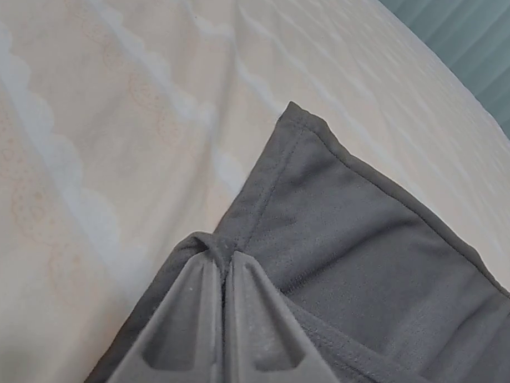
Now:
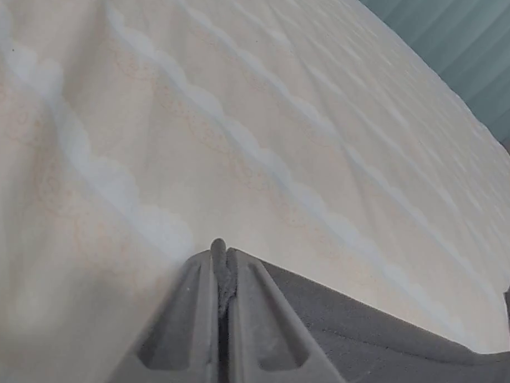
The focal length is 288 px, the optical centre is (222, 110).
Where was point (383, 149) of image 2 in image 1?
[409, 122]
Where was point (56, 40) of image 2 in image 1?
[217, 17]
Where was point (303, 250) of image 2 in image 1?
[356, 149]
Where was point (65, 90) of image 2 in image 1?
[230, 42]
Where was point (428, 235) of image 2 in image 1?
[441, 183]
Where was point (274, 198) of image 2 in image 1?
[338, 120]
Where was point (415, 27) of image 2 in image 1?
[455, 50]
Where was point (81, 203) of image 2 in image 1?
[248, 92]
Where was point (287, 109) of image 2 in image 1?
[343, 80]
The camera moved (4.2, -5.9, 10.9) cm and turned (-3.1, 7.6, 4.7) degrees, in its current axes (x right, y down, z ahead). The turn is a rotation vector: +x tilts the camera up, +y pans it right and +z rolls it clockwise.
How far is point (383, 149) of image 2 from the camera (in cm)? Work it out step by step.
Same point in image 1: (409, 122)
Lens distortion: too large to triangulate
Estimated depth ≈ 25.4 cm
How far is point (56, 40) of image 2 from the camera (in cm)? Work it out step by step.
Same point in image 1: (217, 17)
Lens distortion: too large to triangulate
Estimated depth ≈ 13.8 cm
